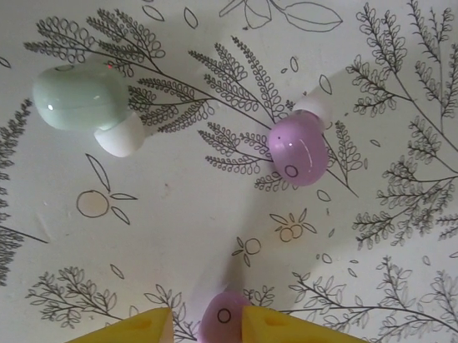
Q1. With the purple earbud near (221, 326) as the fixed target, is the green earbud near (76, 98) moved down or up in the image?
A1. down

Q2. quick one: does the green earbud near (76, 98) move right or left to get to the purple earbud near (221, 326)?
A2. right

